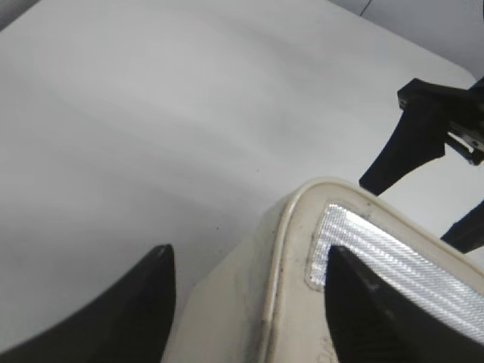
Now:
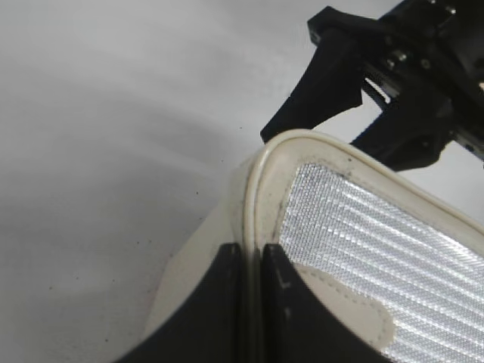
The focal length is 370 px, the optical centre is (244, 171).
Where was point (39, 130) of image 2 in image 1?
[73, 173]
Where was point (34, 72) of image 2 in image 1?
[71, 124]
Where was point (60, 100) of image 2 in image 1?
[92, 147]
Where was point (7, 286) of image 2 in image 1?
[39, 307]
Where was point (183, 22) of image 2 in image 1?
[196, 82]
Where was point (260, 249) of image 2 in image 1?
on the gripper
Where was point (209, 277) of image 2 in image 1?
on the gripper
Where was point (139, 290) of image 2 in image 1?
hidden
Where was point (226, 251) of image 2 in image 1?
on the gripper
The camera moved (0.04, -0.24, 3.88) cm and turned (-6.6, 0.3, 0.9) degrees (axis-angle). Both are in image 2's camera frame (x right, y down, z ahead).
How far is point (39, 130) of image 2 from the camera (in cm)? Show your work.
Same point in image 1: (73, 173)
Lens distortion: small
With the camera's turn undone = (73, 173) rotated by (6.6, -0.3, -0.9) degrees = (69, 133)
Shift in x = 69 - 39 = 30 px
Pixels from centre = 69 - 244 = -175 px
Depth = (focal length · move right - pixels from centre · move ahead) / shift = (370 · 0.04 - (-175) · 3.88) / 30 = (14.8 - (-679)) / 30 = 693.8 / 30 = 23.1 cm
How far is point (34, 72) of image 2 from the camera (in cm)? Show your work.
Same point in image 1: (71, 124)
Lens distortion: small
With the camera's turn undone = (71, 124) rotated by (6.6, -0.3, -0.9) degrees = (64, 83)
Shift in x = 64 - 34 = 30 px
Pixels from centre = 64 - 244 = -180 px
Depth = (focal length · move right - pixels from centre · move ahead) / shift = (370 · 0.04 - (-180) · 3.88) / 30 = (14.8 - (-698.4)) / 30 = 713.2 / 30 = 23.8 cm
